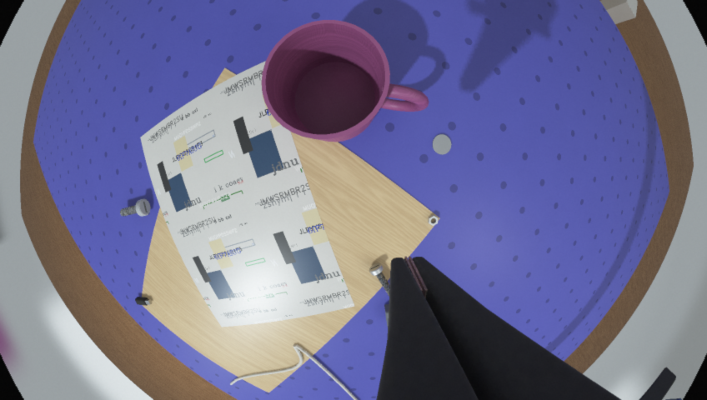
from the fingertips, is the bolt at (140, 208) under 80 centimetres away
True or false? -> true
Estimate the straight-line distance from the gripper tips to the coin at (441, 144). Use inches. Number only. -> 6.4
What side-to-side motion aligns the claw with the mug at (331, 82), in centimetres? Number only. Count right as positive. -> -4.8
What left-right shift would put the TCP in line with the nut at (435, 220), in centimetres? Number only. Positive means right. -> 6.1
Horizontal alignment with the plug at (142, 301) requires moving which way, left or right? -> left
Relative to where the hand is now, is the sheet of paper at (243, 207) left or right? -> left
